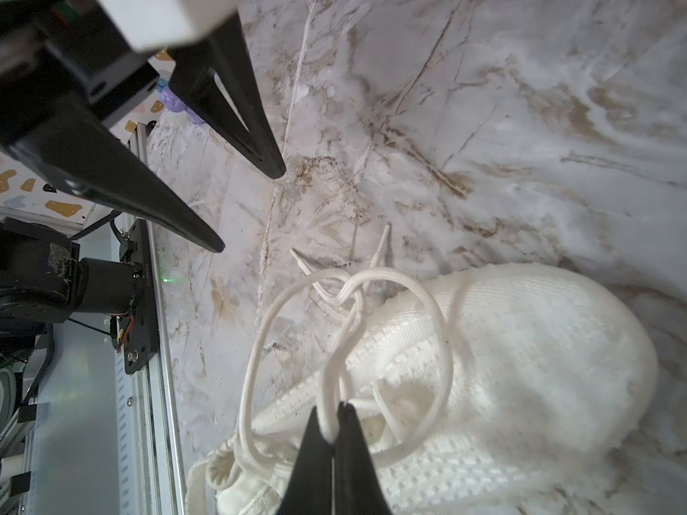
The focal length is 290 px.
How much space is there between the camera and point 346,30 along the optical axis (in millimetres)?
252

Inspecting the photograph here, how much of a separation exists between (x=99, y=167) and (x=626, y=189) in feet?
0.70

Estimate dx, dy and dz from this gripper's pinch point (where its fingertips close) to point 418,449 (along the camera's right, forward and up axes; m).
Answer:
(0.032, 0.020, -0.021)

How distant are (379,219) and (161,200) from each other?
131 millimetres

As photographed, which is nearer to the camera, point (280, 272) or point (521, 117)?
point (521, 117)

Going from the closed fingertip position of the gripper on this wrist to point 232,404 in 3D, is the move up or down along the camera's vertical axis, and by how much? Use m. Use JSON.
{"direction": "down", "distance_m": 0.070}

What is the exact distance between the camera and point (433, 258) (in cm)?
17.5

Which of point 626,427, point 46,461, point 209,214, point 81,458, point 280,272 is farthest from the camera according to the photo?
point 46,461

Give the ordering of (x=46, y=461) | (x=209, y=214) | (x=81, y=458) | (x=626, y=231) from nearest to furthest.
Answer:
(x=626, y=231), (x=209, y=214), (x=81, y=458), (x=46, y=461)

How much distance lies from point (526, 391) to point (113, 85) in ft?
0.62

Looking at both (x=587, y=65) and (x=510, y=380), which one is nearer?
(x=510, y=380)

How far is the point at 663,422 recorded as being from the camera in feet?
0.38

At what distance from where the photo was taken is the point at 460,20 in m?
0.19

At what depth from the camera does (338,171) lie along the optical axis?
0.23 meters

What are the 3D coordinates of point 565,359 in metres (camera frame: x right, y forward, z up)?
(0.081, 0.109, -0.035)

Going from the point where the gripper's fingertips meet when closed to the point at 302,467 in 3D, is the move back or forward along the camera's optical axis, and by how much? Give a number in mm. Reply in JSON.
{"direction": "back", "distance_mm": 27}

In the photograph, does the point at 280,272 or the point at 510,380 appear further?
the point at 280,272

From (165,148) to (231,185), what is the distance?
0.21 metres

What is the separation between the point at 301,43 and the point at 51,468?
70.9 cm

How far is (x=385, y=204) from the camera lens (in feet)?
0.65

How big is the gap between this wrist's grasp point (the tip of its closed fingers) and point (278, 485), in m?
0.07

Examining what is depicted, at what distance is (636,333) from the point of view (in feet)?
0.33

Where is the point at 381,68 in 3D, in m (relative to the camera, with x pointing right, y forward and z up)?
(0.028, 0.222, 0.135)

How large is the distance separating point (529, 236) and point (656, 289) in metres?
0.05

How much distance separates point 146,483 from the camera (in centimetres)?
30.2

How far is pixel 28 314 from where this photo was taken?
0.29 meters

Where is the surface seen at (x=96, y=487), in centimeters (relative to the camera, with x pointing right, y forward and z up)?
(-31.8, 36.2, -27.6)
